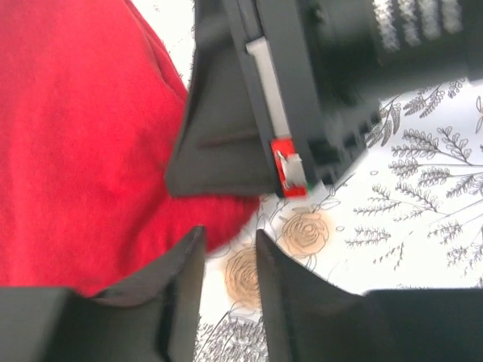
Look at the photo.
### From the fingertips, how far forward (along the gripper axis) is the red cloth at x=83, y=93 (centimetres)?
8.2 cm.

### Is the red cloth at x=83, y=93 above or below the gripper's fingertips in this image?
In the image, the red cloth at x=83, y=93 is above the gripper's fingertips.

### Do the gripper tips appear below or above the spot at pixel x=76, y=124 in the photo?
In the photo, the gripper tips are below the spot at pixel x=76, y=124.

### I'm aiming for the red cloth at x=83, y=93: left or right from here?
Left, I think.

